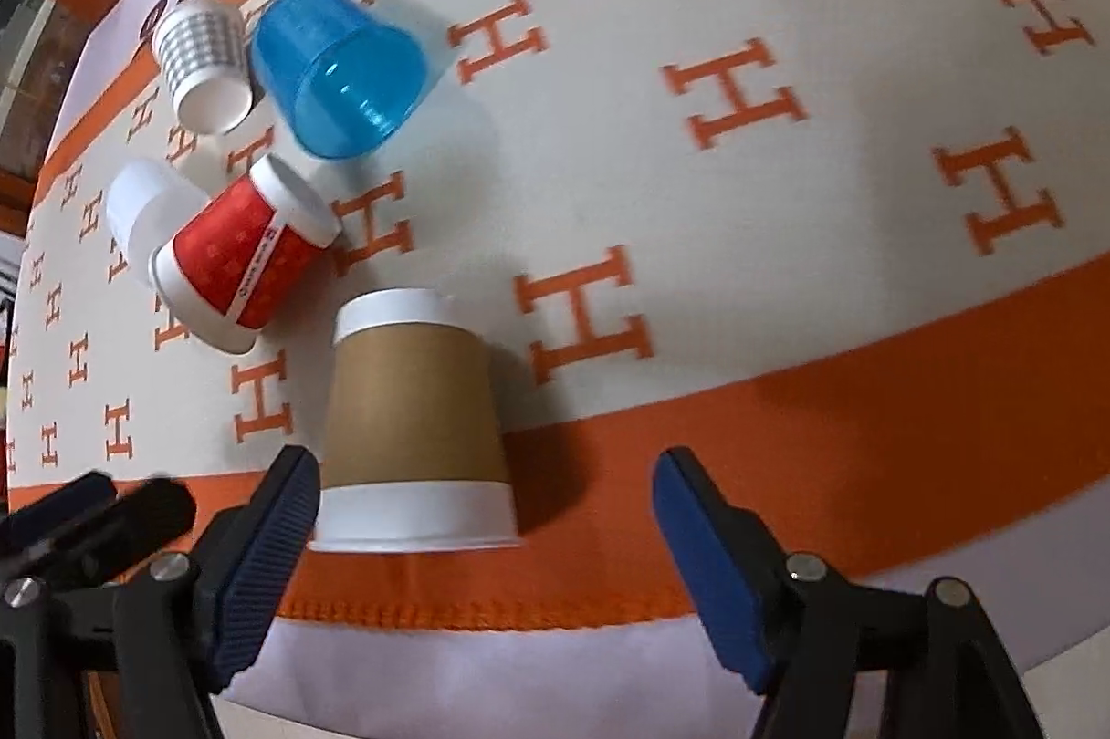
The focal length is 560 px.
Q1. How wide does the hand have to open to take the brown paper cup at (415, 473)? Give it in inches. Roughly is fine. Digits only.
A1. 2

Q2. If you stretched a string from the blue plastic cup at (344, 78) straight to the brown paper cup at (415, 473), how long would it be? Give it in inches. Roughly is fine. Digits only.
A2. 7

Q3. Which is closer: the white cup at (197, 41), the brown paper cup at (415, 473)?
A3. brown paper cup

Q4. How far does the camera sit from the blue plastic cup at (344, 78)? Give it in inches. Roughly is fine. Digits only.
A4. 9

